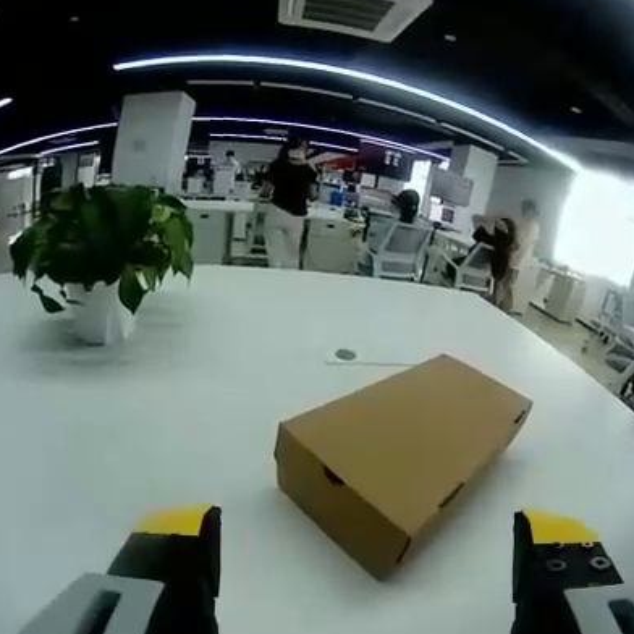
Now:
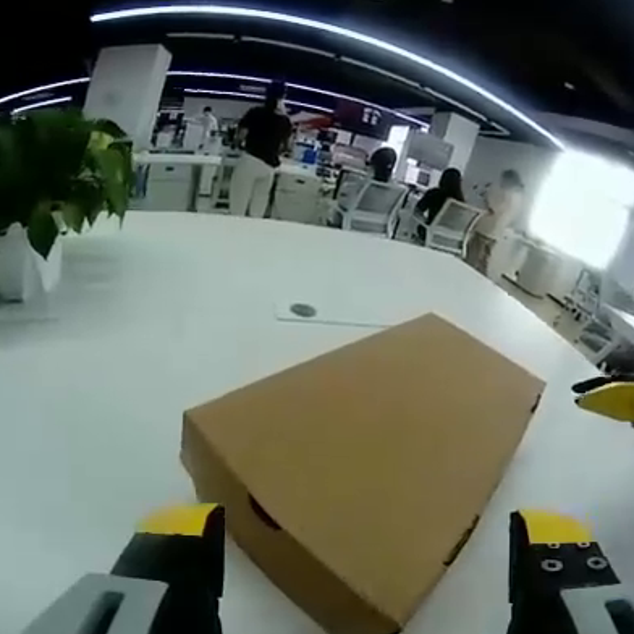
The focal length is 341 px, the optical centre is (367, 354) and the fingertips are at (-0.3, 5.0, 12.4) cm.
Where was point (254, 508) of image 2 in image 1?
[327, 474]
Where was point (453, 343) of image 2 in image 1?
[459, 376]
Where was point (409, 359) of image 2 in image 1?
[425, 389]
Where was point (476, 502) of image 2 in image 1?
[464, 474]
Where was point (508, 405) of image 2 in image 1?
[496, 417]
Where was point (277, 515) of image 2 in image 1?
[341, 477]
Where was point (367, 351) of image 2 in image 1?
[396, 385]
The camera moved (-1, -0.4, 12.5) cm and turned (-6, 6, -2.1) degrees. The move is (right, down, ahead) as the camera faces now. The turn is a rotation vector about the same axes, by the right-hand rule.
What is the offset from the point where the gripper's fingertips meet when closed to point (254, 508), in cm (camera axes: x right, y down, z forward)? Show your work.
Match in image 1: (327, 474)
Lens distortion: too large to triangulate
Estimated depth ≈ 14.6 cm
Right of the camera ≈ -5.4 cm
Down from the camera ≈ 7.4 cm
Offset = (right, down, depth) - fingertips = (-5.4, 7.4, 14.6) - (-0.3, 5.0, 12.4) = (-5.1, 2.4, 2.2) cm
If I closed now, would that point be between the fingertips? no
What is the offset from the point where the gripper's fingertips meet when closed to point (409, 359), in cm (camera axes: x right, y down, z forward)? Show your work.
Match in image 1: (425, 389)
Lens distortion: small
Without the rotation = (425, 389) rotated by (6, -6, 2.1) degrees = (388, 354)
Shift in x = 388 - 409 = -21 px
Pixels from centre = 388 - 367 = 21 px
Depth = (focal length · move right - pixels from centre · move ahead) / shift = (341 · (-1) - 21 · 12.5) / (-21) = (-341 - 262.5) / (-21) = -603.5 / (-21) = 28.7 cm
Right of the camera = (x - centre x) · depth / focal length = (409 - 367) · 28.7 / 341 = 3.5 cm
Down from the camera = (y - centre y) · depth / focal length = (359 - 354) · 28.7 / 341 = 0.4 cm
Offset = (right, down, depth) - fingertips = (3.5, 0.4, 28.7) - (-0.3, 5.0, 12.4) = (3.8, -4.6, 16.3) cm
If I closed now, would that point be between the fingertips? no
